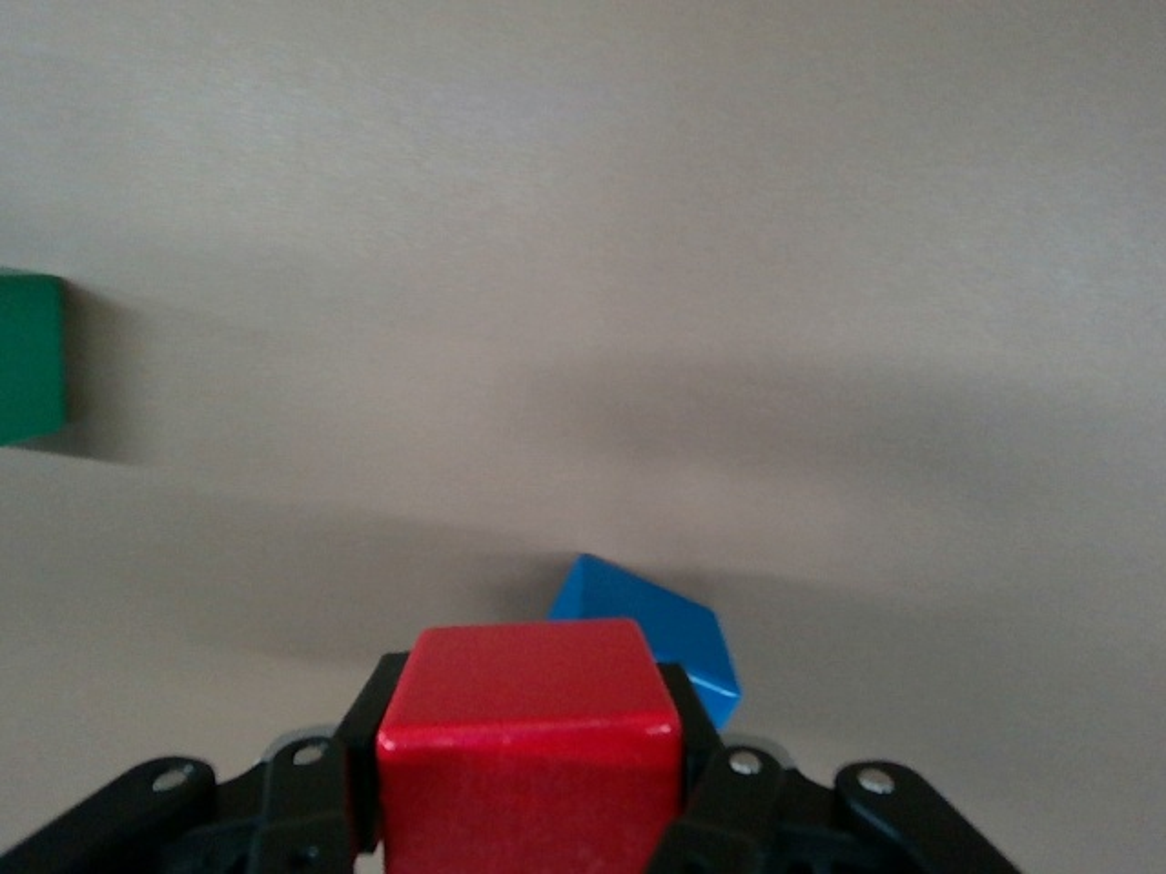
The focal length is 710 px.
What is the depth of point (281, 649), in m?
0.24
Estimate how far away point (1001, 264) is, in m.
0.20
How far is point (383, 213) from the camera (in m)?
0.21
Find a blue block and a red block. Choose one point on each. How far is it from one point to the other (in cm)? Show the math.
Blue block: at (682, 629), depth ≈ 20.7 cm
Red block: at (529, 751), depth ≈ 11.5 cm
Difference in the image plane ≈ 3.8 cm
Depth difference = 20.7 − 11.5 = 9.2 cm
Straight-line distance = √(difference in the image plane² + depth difference²) = √(3.8² + 9.2²) = 10.0 cm
